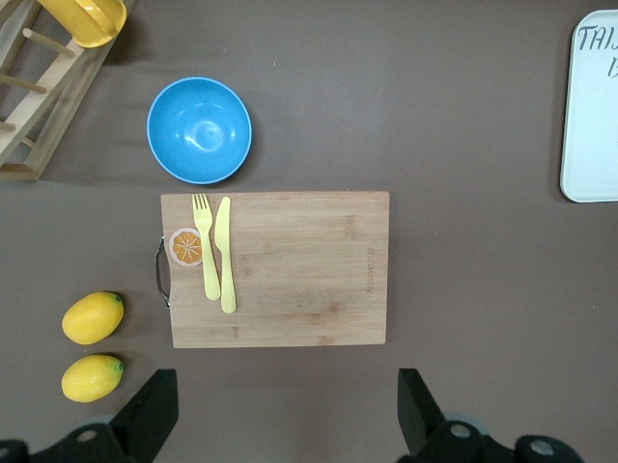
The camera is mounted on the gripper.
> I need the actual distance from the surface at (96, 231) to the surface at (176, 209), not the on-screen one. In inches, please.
Estimated: 5.1 in.
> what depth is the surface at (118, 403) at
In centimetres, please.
I'd say 60.1 cm.
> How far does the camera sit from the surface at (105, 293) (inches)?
21.6 in, roughly.
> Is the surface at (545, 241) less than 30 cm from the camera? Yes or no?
no
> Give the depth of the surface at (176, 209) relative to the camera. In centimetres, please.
I'd say 53.7 cm.
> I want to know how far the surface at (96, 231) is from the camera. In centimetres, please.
55.3 cm, roughly.
